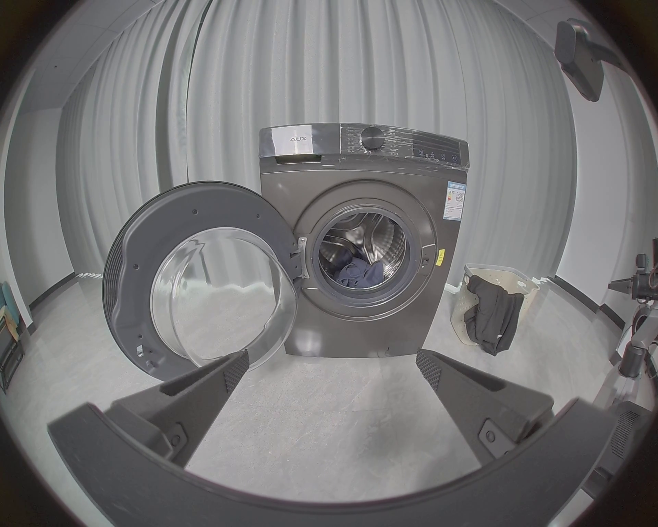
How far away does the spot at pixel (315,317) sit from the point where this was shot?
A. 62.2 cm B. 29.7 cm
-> A
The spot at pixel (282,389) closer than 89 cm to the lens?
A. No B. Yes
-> B
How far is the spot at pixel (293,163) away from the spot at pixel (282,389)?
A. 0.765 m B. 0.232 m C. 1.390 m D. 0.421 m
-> A
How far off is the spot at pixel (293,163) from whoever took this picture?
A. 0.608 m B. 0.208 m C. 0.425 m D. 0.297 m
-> C
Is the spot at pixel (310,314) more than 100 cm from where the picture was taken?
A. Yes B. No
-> B
